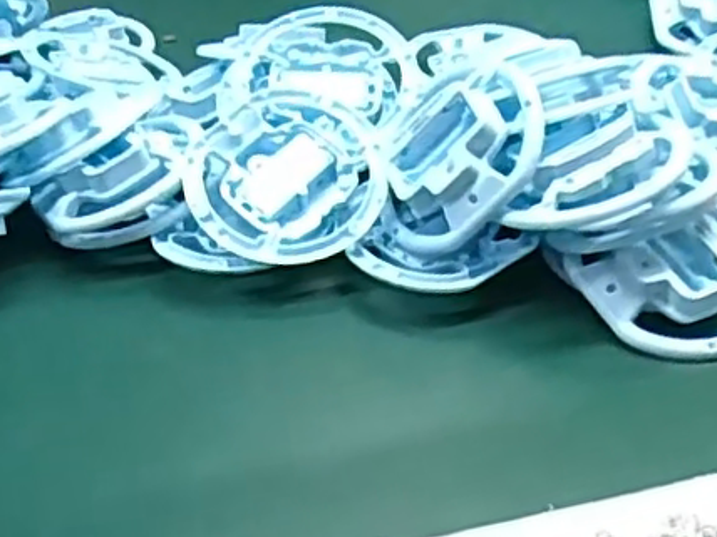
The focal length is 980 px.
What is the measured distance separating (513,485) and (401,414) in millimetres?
63

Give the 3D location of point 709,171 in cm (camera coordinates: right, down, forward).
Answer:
(17.8, -4.9, 50.4)

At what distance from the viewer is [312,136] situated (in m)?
0.537

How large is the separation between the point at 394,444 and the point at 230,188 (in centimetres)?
15.9

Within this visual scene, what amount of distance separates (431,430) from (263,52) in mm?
257

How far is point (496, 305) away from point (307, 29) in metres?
0.219

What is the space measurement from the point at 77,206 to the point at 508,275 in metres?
0.233

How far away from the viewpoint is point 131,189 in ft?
1.713

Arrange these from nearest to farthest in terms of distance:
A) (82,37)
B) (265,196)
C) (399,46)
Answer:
(265,196) < (399,46) < (82,37)

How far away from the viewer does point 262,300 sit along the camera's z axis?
0.502 m

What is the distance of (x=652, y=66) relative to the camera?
2.001 ft

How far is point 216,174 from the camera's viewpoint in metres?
0.518

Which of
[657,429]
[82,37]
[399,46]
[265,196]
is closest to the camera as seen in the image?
[657,429]

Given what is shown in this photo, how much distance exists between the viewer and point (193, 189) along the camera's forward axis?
1.668 ft

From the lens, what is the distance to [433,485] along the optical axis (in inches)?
18.65

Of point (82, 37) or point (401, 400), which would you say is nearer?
point (401, 400)

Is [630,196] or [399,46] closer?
[630,196]

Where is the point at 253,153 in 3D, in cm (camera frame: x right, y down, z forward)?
(-5.8, -6.4, 53.7)

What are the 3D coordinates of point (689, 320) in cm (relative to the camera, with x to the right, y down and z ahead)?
(16.0, 2.5, 48.1)

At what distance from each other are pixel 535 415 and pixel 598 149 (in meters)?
0.132

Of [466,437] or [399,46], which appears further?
[399,46]

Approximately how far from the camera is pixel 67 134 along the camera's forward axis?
537 millimetres

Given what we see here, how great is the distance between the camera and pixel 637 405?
471mm
